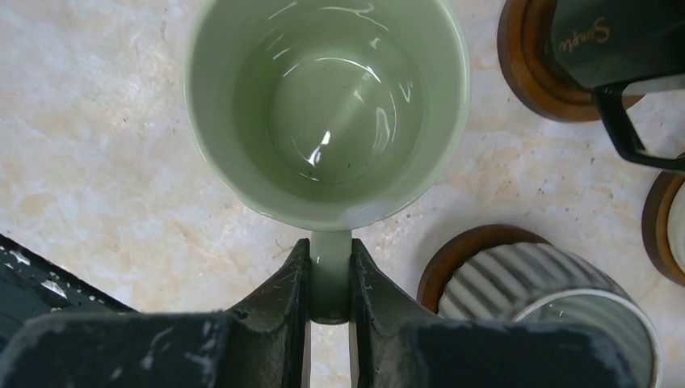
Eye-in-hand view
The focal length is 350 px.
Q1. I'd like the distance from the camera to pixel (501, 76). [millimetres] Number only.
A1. 227

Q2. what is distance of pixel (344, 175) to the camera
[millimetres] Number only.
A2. 153

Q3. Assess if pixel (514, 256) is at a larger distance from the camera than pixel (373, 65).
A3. Yes

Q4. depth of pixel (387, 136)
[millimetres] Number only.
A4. 150

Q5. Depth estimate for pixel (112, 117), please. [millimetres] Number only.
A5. 218

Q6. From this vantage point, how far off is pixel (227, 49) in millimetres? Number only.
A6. 117

